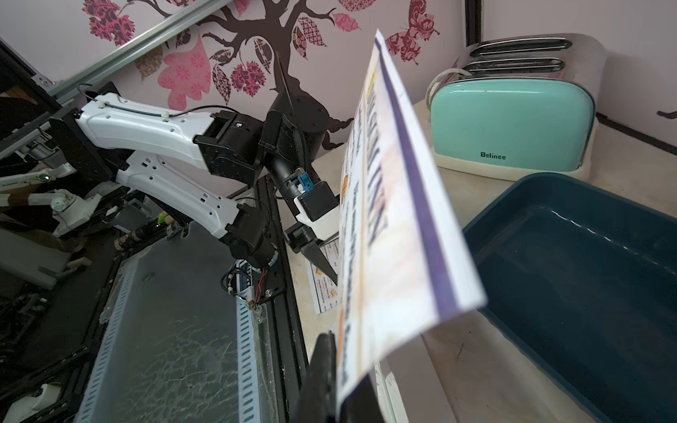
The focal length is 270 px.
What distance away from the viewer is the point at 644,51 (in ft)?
1.505

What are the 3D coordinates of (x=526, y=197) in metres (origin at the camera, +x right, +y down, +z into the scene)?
(0.323, -0.023, 0.461)

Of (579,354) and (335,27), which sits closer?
(579,354)

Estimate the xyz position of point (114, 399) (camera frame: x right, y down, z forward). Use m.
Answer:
(-0.463, 0.361, 0.575)

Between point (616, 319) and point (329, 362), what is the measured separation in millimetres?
467

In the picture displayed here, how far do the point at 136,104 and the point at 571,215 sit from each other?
705 mm

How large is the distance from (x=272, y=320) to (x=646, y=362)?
1.791ft

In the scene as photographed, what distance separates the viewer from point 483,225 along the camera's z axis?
440mm

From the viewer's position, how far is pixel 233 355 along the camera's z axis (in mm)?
535

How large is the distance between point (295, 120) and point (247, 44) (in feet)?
1.571

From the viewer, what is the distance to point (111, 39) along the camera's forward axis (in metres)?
0.561

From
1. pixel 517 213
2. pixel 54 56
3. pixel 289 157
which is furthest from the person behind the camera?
pixel 54 56

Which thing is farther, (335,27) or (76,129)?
(335,27)

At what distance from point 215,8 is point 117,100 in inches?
12.12

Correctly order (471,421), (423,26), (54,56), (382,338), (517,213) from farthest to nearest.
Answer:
(423,26) → (54,56) → (517,213) → (471,421) → (382,338)

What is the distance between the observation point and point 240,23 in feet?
2.013

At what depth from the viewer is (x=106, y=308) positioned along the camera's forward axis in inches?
30.11

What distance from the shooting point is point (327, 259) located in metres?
0.327

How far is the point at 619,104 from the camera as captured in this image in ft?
1.748

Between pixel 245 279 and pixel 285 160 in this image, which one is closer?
pixel 285 160

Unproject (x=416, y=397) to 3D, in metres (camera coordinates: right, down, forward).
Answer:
(0.109, 0.242, 0.392)

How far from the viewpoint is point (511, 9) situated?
65.5cm
